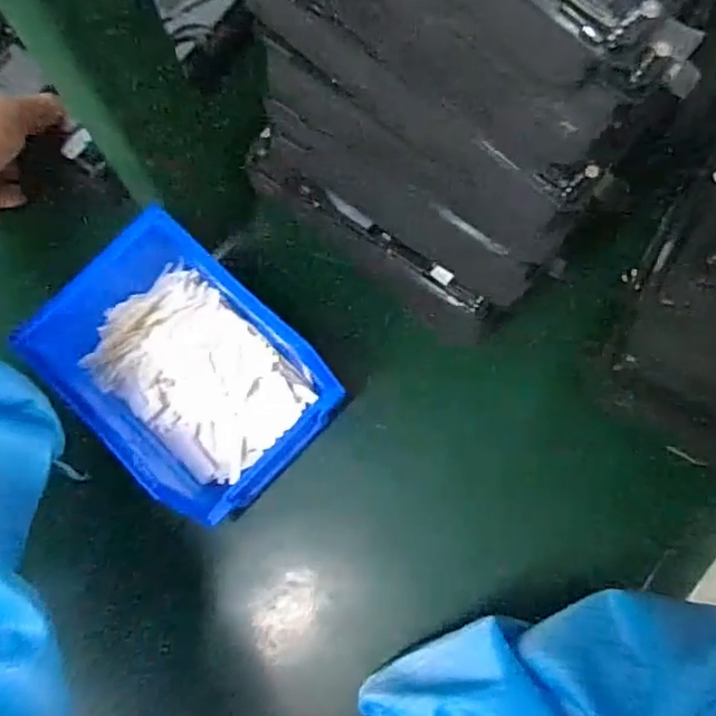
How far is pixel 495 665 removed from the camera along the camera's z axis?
29.9cm

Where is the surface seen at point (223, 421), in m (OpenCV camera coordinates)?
(-0.078, 0.038, 0.381)

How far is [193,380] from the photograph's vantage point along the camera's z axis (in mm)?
380

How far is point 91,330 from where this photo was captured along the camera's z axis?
0.379 m

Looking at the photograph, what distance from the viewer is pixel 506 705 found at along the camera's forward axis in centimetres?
29.4

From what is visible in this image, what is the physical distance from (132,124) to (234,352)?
18.3 centimetres

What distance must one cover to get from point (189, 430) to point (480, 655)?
20.1 cm

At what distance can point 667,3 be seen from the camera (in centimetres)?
16.9

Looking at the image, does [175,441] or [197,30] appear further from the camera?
[197,30]

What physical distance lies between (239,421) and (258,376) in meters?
0.029

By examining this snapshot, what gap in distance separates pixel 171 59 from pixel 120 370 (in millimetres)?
215

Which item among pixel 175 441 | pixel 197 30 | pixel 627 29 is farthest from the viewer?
pixel 197 30

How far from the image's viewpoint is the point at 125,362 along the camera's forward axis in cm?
38.3

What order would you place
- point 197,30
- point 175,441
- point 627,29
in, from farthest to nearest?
point 197,30 > point 175,441 > point 627,29

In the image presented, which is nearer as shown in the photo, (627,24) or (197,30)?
(627,24)

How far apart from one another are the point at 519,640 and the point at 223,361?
0.219m

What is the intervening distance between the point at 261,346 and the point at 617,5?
0.261m

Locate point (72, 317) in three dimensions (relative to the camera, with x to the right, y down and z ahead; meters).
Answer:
(-0.160, -0.022, 0.372)

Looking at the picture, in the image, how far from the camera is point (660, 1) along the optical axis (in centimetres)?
16.8

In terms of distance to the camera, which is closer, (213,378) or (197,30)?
(213,378)

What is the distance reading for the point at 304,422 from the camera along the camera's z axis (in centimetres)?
36.3

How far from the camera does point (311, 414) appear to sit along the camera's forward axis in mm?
363

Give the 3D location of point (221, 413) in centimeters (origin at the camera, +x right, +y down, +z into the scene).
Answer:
(-7.9, 3.3, 38.0)
